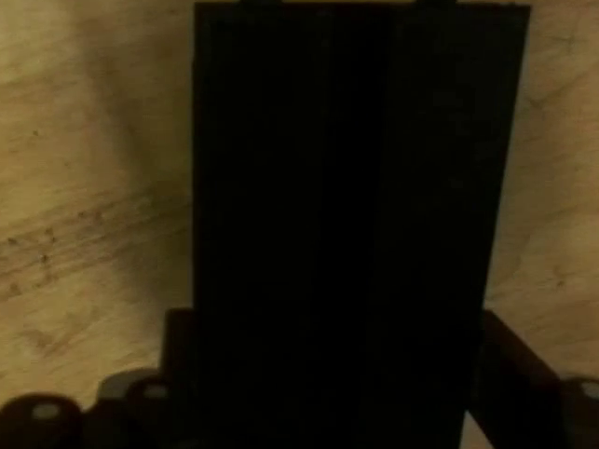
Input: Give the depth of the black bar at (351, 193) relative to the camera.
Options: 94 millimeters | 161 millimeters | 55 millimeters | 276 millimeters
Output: 161 millimeters
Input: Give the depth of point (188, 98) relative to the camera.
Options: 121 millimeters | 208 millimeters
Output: 208 millimeters
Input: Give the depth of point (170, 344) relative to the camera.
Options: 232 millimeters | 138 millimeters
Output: 138 millimeters
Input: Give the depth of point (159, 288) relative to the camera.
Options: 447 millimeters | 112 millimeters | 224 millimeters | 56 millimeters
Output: 224 millimeters
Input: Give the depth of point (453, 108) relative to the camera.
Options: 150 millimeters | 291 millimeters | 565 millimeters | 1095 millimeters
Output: 150 millimeters
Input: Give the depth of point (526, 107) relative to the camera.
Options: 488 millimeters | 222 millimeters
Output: 222 millimeters
